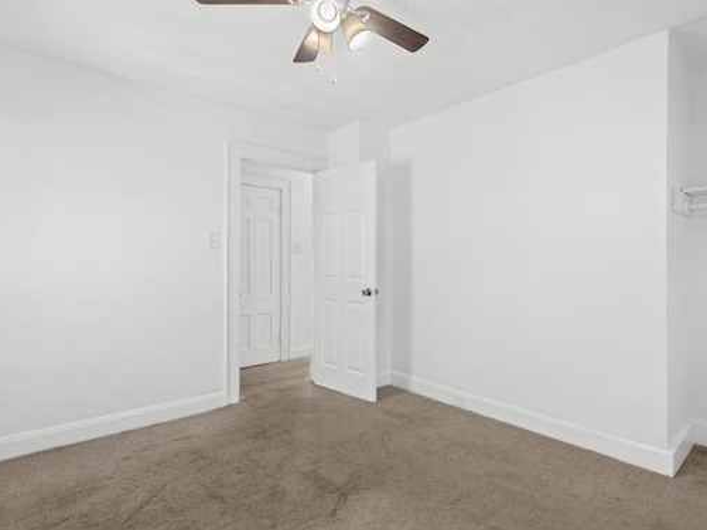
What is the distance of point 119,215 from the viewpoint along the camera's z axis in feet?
11.1

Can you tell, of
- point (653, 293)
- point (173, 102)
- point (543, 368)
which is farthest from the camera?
point (173, 102)

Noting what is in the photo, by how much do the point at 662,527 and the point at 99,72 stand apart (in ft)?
14.2

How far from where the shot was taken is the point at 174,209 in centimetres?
362

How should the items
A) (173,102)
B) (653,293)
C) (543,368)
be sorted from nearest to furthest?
(653,293) < (543,368) < (173,102)

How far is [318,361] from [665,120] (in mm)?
3450

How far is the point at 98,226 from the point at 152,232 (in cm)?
35

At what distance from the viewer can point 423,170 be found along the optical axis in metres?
4.04

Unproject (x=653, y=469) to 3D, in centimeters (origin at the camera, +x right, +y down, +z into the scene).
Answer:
(175, 119, 244)

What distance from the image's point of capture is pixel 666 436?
2.41 meters

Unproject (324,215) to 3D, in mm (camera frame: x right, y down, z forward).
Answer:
(-267, -487, 4362)

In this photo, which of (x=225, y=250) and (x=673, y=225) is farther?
(x=225, y=250)

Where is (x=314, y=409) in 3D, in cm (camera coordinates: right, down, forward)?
(-30, 119, 371)

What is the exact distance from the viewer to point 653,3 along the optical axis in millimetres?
2131

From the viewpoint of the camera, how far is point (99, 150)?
3.31 meters

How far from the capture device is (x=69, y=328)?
3.20 meters

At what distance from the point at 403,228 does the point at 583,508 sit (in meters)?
2.71

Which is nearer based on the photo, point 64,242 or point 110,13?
point 110,13

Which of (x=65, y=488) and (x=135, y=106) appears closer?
(x=65, y=488)

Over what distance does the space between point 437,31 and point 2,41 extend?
105 inches

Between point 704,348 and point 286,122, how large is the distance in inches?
150

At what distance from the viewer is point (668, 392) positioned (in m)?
2.44

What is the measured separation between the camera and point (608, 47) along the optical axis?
8.55 ft
